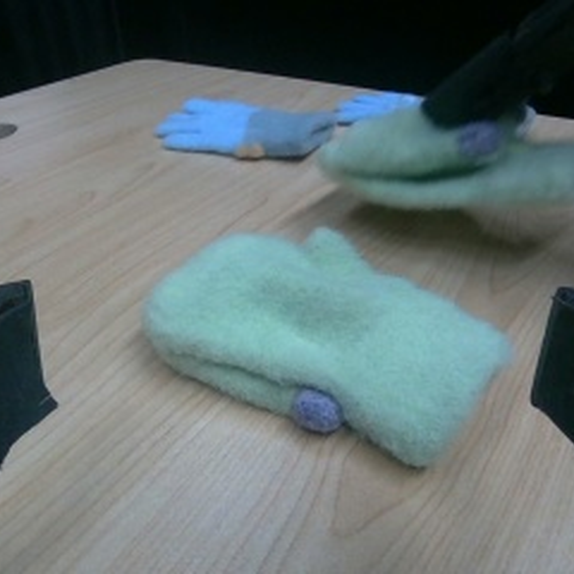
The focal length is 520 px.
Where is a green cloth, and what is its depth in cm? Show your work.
Pixel: (276, 316)
Opposite edges: (183, 268), (475, 401)
Apparent size = √((475 − 183)² + (401 − 268)²) = 321 px
Real size ≈ 10.4 cm
Distance = focal length × real size ÷ apparent size = 520 × 10.4 ÷ 321 = 16.8 cm
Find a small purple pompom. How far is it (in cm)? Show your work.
Pixel: (319, 414)
Opposite edges: (292, 410), (340, 410)
Apparent size = 340 − 292 = 48 px
Real size ≈ 1.4 cm
Distance = focal length × real size ÷ apparent size = 520 × 1.4 ÷ 48 = 15.2 cm
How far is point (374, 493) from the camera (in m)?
0.142
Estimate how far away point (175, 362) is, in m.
0.177
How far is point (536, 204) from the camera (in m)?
0.211
